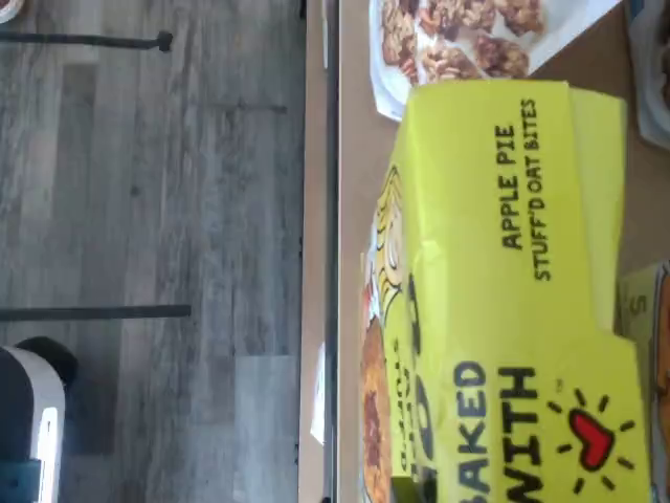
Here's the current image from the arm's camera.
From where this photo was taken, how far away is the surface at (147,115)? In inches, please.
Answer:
About 41.6 inches.
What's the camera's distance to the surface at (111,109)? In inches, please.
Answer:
About 41.5 inches.
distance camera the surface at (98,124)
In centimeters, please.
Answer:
About 104.7 centimeters.
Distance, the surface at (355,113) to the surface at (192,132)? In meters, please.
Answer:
About 0.813 meters.
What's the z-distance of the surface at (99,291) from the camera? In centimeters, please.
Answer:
About 98.4 centimeters.
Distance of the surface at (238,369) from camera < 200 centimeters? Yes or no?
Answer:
Yes.
